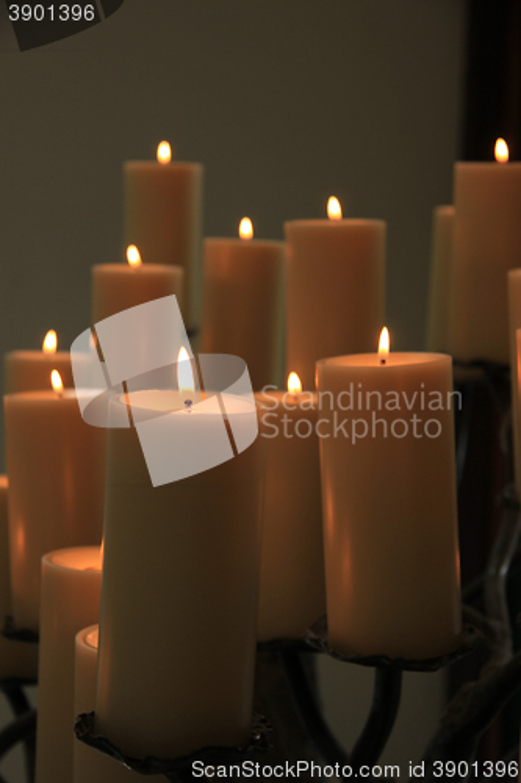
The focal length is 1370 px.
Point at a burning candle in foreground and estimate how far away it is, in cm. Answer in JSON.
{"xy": [186, 578], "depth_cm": 60.3}
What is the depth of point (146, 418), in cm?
59.6
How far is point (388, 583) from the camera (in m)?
0.666
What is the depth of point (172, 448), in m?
0.593
